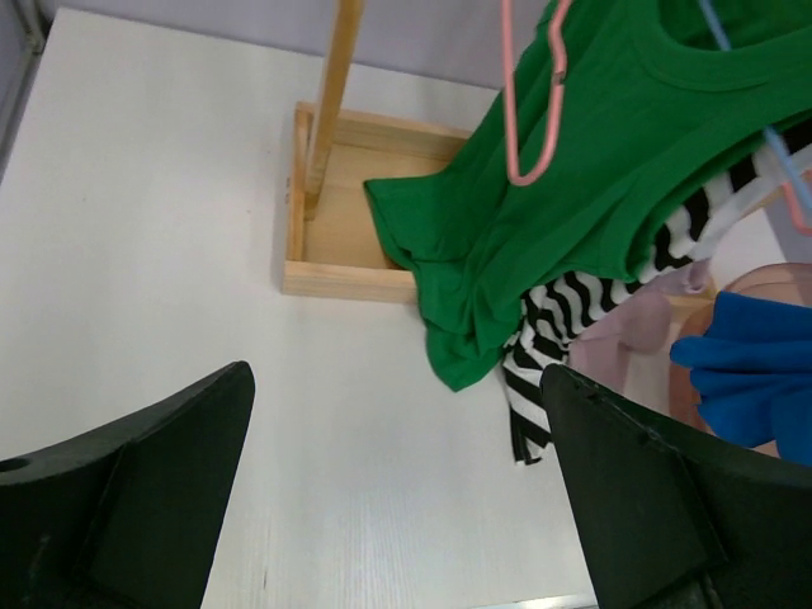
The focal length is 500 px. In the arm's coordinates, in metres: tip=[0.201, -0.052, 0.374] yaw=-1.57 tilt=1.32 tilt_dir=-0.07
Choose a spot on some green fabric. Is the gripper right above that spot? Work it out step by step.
Green fabric: pixel (664, 111)
Where the gripper would land: (296, 488)
Gap right in the image ~ 0.200 m
Gap up in the image ~ 0.226 m
Image right, in the arm's axes = (cos(yaw), sin(yaw)) = (cos(-1.57), sin(-1.57)) = (0.001, -1.000)
Image up, in the arm's axes = (-sin(yaw), cos(yaw)) = (1.000, 0.001)
Move = gap right * image right + gap up * image up = 0.200 * (0.001, -1.000) + 0.226 * (1.000, 0.001) = (0.226, -0.200) m
Target = tip + move = (0.201, -0.052) + (0.226, -0.200) = (0.427, -0.252) m
Length of the move = sqrt(0.226**2 + (-0.200)**2) = 0.302 m
Lined up (within 0.02 m)? 0.302 >= 0.02, so no
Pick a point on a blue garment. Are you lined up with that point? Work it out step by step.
Blue garment: pixel (751, 360)
Where the gripper would land: (296, 488)
Gap right in the image ~ 0.382 m
Gap up in the image ~ 0.106 m
Image right, in the arm's axes = (cos(yaw), sin(yaw)) = (cos(-1.57), sin(-1.57)) = (0.001, -1.000)
Image up, in the arm's axes = (-sin(yaw), cos(yaw)) = (1.000, 0.001)
Move = gap right * image right + gap up * image up = 0.382 * (0.001, -1.000) + 0.106 * (1.000, 0.001) = (0.106, -0.382) m
Target = tip + move = (0.201, -0.052) + (0.106, -0.382) = (0.307, -0.434) m
Length of the move = sqrt(0.106**2 + (-0.382)**2) = 0.396 m
Lined up (within 0.02 m)? 0.396 >= 0.02, so no
